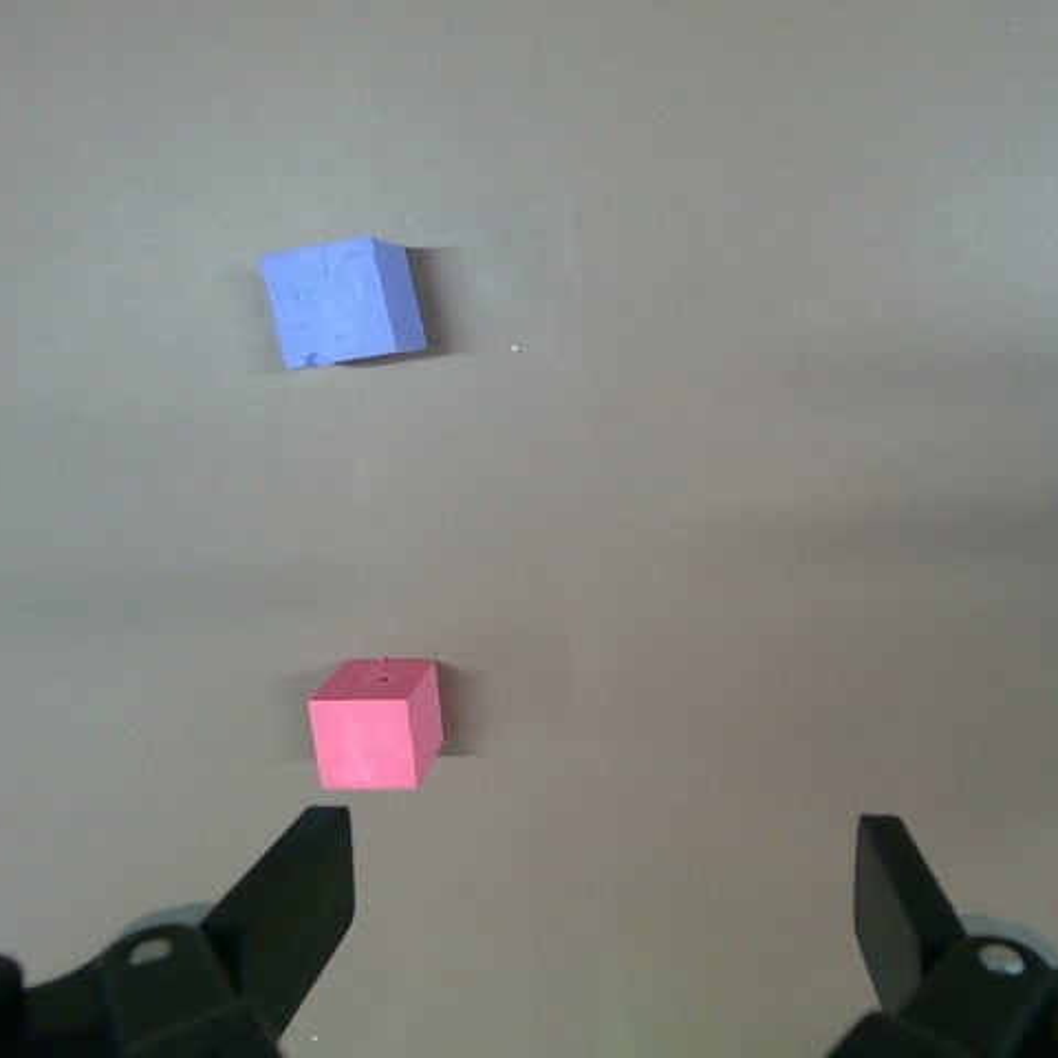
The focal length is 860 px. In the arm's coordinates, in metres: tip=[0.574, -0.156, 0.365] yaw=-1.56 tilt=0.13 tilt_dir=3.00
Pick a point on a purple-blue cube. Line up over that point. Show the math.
Purple-blue cube: at (340, 303)
Where the gripper would land: (653, 510)
Error right in the image ~ -0.160 m
Error up in the image ~ 0.125 m
Image right, in the arm's axes = (cos(yaw), sin(yaw)) = (cos(-1.56), sin(-1.56)) = (0.011, -1.000)
Image up, in the arm's axes = (-sin(yaw), cos(yaw)) = (1.000, 0.011)
Move = error right * image right + error up * image up = -0.160 * (0.011, -1.000) + 0.125 * (1.000, 0.011) = (0.123, 0.161) m
Target = tip + move = (0.574, -0.156) + (0.123, 0.161) = (0.697, 0.005) m
Distance to move = sqrt(0.123**2 + 0.161**2) = 0.203 m
Already lined up (within 0.02 m)? 0.203 >= 0.02, so no
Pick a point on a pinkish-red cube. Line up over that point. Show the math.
Pinkish-red cube: at (378, 728)
Where the gripper would land: (653, 510)
Error right in the image ~ -0.166 m
Error up in the image ~ -0.119 m
Image right, in the arm's axes = (cos(yaw), sin(yaw)) = (cos(-1.56), sin(-1.56)) = (0.011, -1.000)
Image up, in the arm's axes = (-sin(yaw), cos(yaw)) = (1.000, 0.011)
Move = error right * image right + error up * image up = -0.166 * (0.011, -1.000) + (-0.119) * (1.000, 0.011) = (-0.121, 0.165) m
Target = tip + move = (0.574, -0.156) + (-0.121, 0.165) = (0.453, 0.009) m
Distance to move = sqrt((-0.121)**2 + 0.165**2) = 0.205 m
Already lined up (within 0.02 m)? 0.205 >= 0.02, so no
